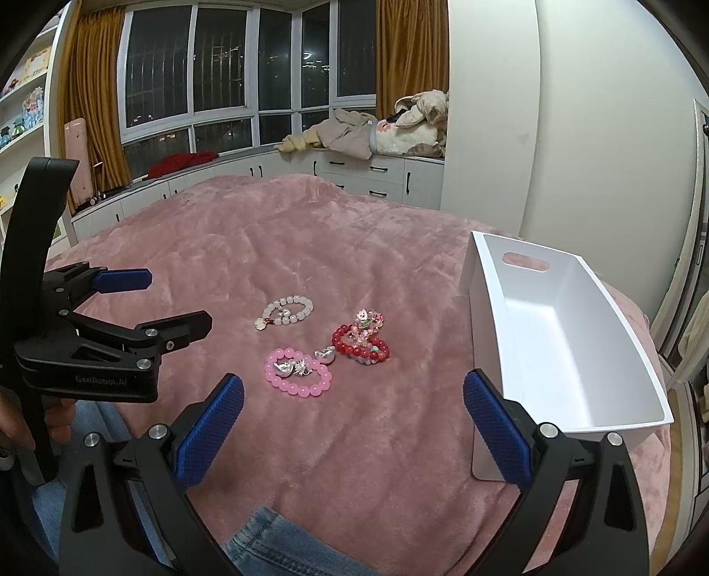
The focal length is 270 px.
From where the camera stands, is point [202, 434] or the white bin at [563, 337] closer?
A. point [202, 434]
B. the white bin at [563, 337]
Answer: A
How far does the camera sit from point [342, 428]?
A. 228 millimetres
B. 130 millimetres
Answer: A
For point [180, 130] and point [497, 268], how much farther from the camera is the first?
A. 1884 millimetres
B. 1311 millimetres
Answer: B
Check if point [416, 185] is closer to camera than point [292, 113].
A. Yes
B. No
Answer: A
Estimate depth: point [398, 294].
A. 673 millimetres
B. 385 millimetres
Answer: B
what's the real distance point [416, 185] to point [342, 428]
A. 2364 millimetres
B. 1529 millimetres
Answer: B
